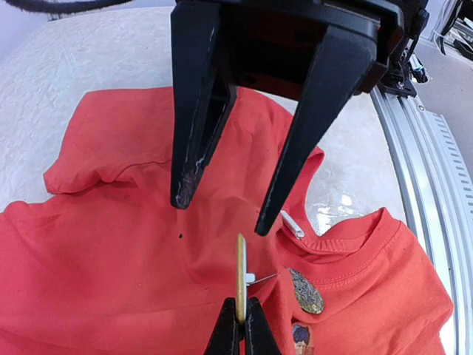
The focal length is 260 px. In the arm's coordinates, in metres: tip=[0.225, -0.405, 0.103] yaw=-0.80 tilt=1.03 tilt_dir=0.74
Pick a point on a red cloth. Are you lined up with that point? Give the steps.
Red cloth: at (111, 271)
Where the gripper would land, going straight down: (235, 317)
Offset right in the picture ≈ -0.098 m
Offset up in the picture ≈ 0.030 m
Picture right, in the arm's axes = (cos(yaw), sin(yaw)) = (cos(-0.80), sin(-0.80)) = (0.697, -0.717)
Picture up, in the arm's axes = (-sin(yaw), cos(yaw)) = (0.717, 0.697)
Move = offset right × picture right + offset up × picture up = -0.098 × (0.697, -0.717) + 0.030 × (0.717, 0.697) = (-0.047, 0.091) m
Goal = tip + move = (0.225, -0.405) + (-0.047, 0.091) = (0.178, -0.314) m
Length of the move = √((-0.047)² + 0.091²) = 0.102 m
Lined up (within 0.02 m)? 0.102 ≥ 0.02, so no
